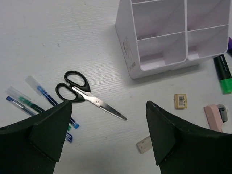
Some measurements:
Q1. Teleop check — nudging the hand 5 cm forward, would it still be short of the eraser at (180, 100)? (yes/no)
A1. Yes.

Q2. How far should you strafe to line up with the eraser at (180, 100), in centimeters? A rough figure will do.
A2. Right by 15 cm.

